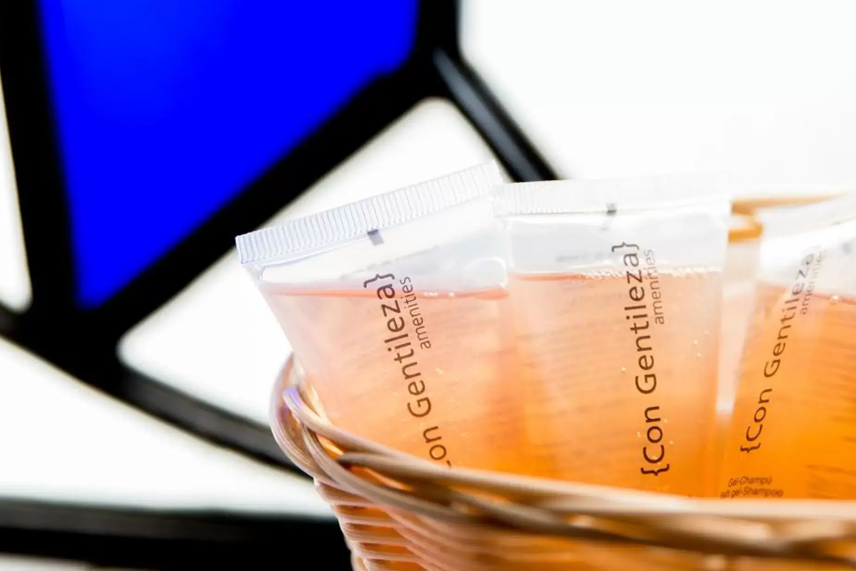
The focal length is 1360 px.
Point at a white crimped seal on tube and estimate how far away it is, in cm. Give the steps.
Pixel: (366, 216)
Opposite edges: (239, 255), (499, 174)
Apparent size = √((499 − 239)² + (255 − 174)²) = 272 px
Physical size ≈ 4.0 cm
Depth = focal length × physical size ÷ apparent size = 1360 × 4.0 ÷ 272 = 20.0 cm
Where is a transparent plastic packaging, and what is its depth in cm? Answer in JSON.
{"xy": [830, 349], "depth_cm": 19.6}
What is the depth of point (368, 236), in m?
0.197
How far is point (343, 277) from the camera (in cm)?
19.4
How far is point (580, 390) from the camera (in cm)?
19.4
